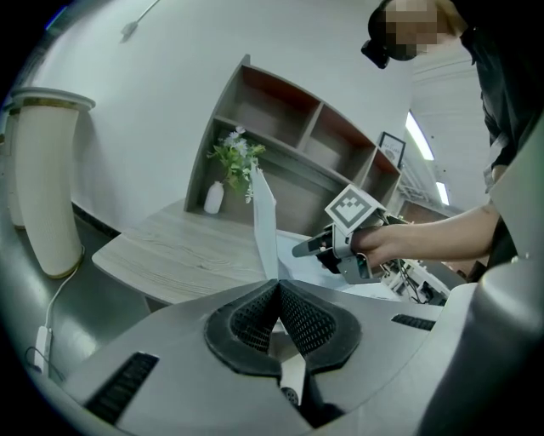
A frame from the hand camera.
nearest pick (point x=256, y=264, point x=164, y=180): point x=256, y=264
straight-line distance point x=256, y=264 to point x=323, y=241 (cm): 19
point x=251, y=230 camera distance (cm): 50
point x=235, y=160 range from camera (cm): 38
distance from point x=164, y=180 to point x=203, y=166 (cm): 24
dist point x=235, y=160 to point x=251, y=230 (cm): 26
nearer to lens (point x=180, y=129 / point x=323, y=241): point x=323, y=241
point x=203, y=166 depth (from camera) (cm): 41
